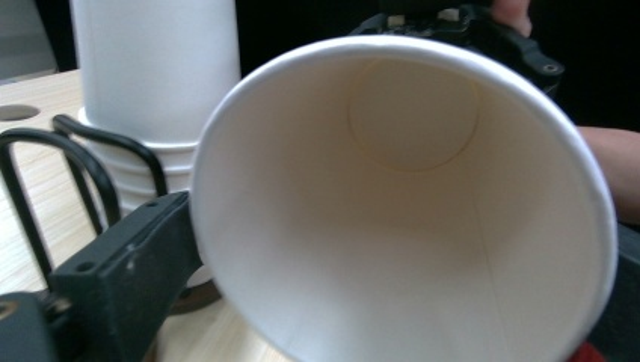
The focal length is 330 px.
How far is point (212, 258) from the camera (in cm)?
7.2
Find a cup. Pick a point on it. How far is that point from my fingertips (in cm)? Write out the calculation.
Where the fingertips would meet: at (348, 202), depth ≈ 11.4 cm
Cup: at (408, 210), depth ≈ 10.8 cm
Forward = object depth - fingertip depth = 10.8 - 11.4 = -0.6 cm
Right of the fingertips ≈ 1.9 cm
Down from the fingertips ≈ 0.2 cm
Straight-line distance = √(forward² + right² + down²) = √((-0.6)² + 1.9² + 0.2²) = 2.0 cm
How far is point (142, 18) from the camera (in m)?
0.138
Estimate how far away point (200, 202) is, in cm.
6.7
